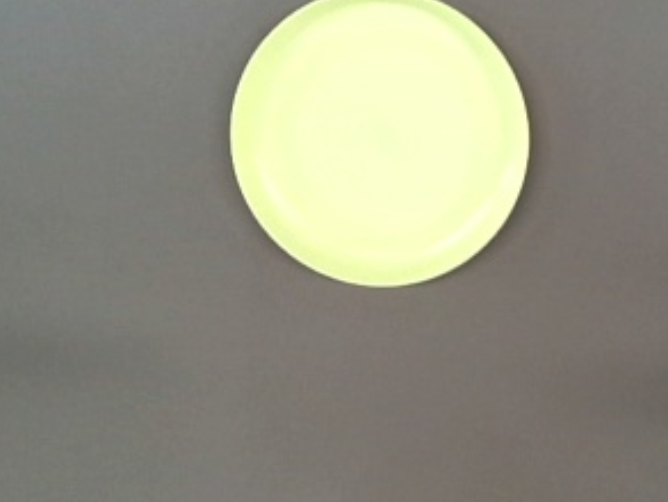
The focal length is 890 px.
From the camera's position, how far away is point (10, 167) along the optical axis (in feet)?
1.983

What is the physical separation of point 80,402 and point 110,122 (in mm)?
196

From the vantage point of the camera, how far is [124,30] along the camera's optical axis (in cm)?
57.4

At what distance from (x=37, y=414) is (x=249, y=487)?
15.4 cm

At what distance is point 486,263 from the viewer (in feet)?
1.888

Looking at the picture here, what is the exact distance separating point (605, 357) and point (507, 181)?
0.458 feet

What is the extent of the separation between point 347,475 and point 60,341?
0.216 meters

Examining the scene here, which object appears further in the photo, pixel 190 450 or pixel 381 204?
pixel 190 450

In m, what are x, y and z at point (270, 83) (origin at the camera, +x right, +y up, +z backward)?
(-0.038, 0.104, -0.561)

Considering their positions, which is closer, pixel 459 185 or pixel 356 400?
pixel 459 185

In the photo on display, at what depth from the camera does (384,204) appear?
0.571 meters

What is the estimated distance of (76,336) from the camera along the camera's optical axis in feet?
2.054

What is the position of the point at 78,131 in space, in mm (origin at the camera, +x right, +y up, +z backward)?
(-160, 76, -593)

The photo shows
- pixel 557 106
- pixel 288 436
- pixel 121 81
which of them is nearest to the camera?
pixel 557 106

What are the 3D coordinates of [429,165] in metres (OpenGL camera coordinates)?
(0.062, 0.054, -0.561)

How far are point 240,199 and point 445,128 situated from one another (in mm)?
141

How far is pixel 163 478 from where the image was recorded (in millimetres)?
643

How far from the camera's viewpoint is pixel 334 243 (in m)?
0.582

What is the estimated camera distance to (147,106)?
583mm

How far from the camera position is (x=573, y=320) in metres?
0.575

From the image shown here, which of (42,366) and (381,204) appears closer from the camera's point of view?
(381,204)

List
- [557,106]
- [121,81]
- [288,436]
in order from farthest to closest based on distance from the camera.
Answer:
[288,436] > [121,81] > [557,106]

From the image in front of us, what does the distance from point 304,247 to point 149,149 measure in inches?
4.59
